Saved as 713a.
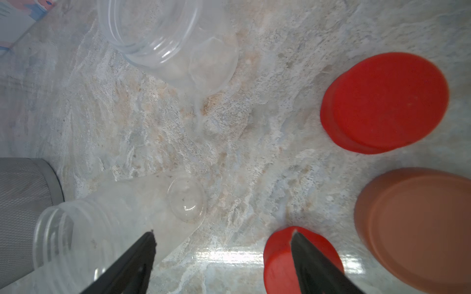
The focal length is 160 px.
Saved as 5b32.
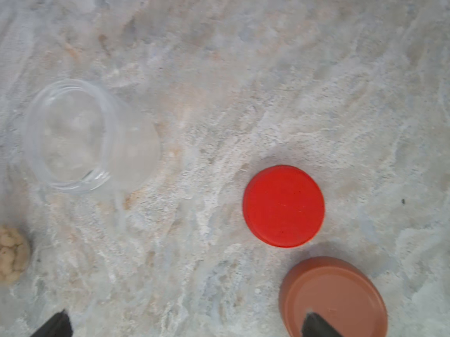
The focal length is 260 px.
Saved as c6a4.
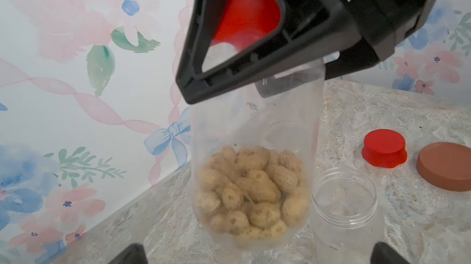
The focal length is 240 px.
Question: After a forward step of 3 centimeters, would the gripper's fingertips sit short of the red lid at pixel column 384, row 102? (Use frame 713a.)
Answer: yes

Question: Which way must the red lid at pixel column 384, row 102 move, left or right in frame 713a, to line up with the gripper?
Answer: left

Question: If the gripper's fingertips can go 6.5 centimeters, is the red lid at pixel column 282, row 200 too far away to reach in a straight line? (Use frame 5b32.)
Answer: yes

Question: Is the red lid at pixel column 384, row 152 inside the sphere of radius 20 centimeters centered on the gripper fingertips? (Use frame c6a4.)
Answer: no

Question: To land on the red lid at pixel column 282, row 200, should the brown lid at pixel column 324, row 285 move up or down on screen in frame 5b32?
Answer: up

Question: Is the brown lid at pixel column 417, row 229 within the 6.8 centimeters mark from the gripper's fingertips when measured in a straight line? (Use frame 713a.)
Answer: no

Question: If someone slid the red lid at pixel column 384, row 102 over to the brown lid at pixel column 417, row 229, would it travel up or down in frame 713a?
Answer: down

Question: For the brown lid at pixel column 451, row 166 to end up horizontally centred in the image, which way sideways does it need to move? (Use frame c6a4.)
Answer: left

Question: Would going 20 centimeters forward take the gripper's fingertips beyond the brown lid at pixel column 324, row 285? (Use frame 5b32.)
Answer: yes

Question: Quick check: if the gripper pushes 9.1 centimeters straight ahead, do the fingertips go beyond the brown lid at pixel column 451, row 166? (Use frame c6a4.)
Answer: no

